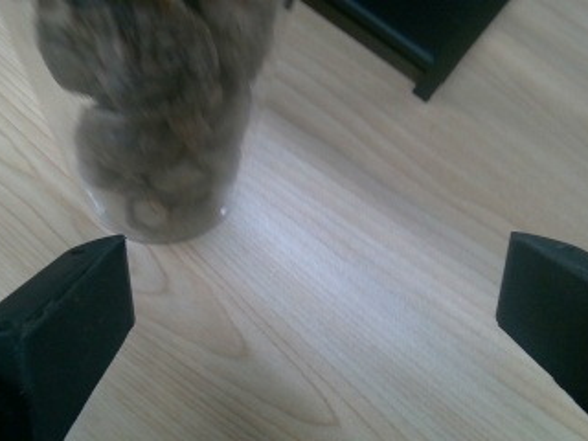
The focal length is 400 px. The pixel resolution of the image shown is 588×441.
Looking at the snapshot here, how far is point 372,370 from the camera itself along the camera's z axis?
5.33 inches

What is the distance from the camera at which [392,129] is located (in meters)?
0.187

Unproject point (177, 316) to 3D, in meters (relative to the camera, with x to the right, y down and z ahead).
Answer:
(-0.037, 0.031, 0.125)

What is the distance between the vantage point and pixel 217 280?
0.439ft

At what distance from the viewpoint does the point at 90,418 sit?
107 millimetres

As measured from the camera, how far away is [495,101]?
221mm

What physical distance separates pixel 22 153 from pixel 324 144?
0.373 feet

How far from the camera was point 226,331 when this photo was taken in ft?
0.418

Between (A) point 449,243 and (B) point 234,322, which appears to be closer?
(B) point 234,322

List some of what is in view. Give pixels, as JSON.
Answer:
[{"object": "jar", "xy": [158, 118]}]

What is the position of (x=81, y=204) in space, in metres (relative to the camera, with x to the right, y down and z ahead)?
(-0.072, -0.005, 0.132)

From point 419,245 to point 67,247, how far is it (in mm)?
129

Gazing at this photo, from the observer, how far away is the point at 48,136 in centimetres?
13.8

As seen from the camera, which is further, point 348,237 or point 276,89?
point 276,89

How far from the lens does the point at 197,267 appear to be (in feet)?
0.439

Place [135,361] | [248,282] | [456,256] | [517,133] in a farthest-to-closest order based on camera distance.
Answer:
[517,133] → [456,256] → [248,282] → [135,361]

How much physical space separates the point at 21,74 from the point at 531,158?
234 millimetres

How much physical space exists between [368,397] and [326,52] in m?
0.159
